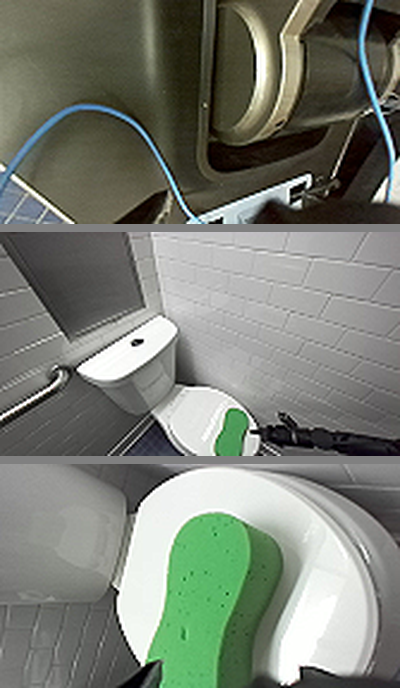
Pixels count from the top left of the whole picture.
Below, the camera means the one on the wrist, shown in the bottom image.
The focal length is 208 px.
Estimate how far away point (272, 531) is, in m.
0.227
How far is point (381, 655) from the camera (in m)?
0.175
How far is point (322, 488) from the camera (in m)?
0.240
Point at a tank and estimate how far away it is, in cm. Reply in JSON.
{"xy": [53, 529], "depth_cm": 47.4}
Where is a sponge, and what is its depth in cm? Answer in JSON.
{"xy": [208, 601], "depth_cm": 21.8}
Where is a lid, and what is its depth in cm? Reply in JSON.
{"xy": [315, 584], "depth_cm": 19.0}
